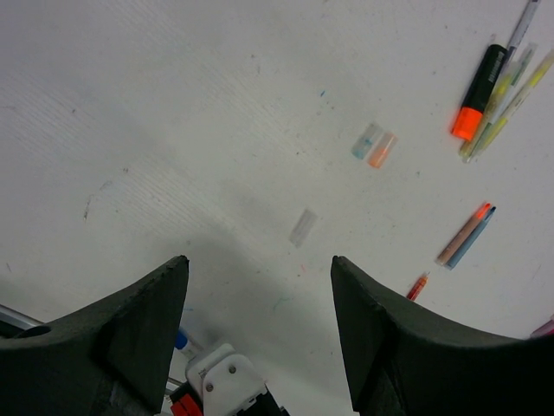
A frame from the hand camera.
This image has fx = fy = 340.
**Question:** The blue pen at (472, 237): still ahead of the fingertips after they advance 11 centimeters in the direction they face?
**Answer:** Yes.

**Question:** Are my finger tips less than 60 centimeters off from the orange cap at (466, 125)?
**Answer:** Yes.

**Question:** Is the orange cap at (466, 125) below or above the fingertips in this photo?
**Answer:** Above.

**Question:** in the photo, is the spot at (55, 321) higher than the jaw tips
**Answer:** No.

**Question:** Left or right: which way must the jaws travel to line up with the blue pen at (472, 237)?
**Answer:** Right.

